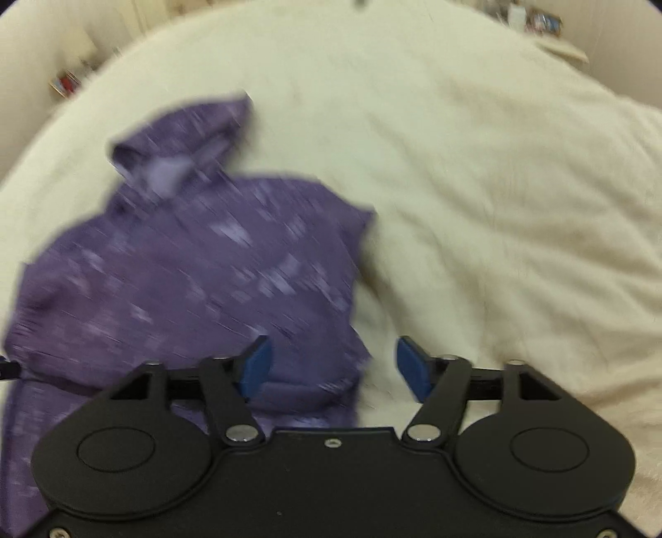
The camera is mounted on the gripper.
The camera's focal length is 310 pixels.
Relative to the spot at pixel [574, 373], how far back does the spot at pixel [317, 40] sit?

434 millimetres.

The spot at pixel [143, 277] — depth?

261 millimetres.

Need depth of the spot at pixel [581, 390] from the camera.

161 millimetres.

Report the point-to-point distance between the spot at pixel [574, 373] and the spot at pixel [567, 318].

44 millimetres.

What's the length of the vector from the spot at pixel [255, 294] to the spot at pixel [581, 390]?

263 millimetres.

The spot at pixel [143, 277] to the spot at pixel [284, 306], how far?

160 millimetres.

Could you estimate how far the spot at pixel [567, 318] is from the camera?

190 millimetres.

